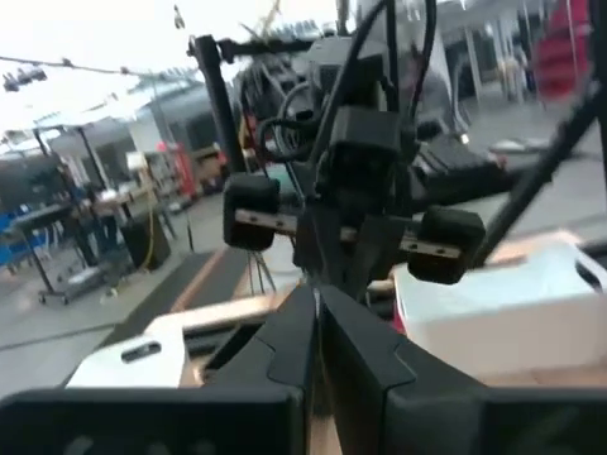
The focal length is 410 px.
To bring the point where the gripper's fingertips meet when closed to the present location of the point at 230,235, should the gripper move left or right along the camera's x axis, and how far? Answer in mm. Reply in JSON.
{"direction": "left", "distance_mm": 59}

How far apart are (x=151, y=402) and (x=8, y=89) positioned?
5.59 meters

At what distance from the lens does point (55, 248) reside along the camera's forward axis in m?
4.25

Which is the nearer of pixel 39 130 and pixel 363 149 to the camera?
pixel 363 149

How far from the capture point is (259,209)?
0.981ft

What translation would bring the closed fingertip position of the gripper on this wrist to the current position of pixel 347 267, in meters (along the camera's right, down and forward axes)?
(0.025, 0.007, 0.169)

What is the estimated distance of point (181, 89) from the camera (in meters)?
4.85

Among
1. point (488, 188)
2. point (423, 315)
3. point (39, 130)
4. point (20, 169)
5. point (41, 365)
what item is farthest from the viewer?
point (39, 130)

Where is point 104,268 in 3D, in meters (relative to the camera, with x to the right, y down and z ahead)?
(-2.089, 0.430, 4.159)

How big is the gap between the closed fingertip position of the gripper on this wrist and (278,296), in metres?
0.64

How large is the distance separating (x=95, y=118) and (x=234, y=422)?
5.37m

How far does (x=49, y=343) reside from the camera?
3.09m

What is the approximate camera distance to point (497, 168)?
0.89 meters

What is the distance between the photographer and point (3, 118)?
14.314ft

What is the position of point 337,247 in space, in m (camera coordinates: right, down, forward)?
(0.022, 0.013, 0.273)

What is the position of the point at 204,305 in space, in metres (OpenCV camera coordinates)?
(-0.726, 0.566, 2.943)

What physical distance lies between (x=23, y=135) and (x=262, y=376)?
553.2 centimetres

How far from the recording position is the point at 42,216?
3885 mm

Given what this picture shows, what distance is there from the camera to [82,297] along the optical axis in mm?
3905

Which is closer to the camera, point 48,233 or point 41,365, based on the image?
point 41,365

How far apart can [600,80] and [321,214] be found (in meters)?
0.40

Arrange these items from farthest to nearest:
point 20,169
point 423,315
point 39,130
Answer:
1. point 39,130
2. point 20,169
3. point 423,315

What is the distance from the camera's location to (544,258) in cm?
50.8

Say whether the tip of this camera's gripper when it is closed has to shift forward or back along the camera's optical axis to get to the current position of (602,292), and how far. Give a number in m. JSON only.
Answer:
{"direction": "forward", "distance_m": 0.264}

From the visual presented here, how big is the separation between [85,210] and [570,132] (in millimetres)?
4389

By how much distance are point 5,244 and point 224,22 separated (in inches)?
142.21
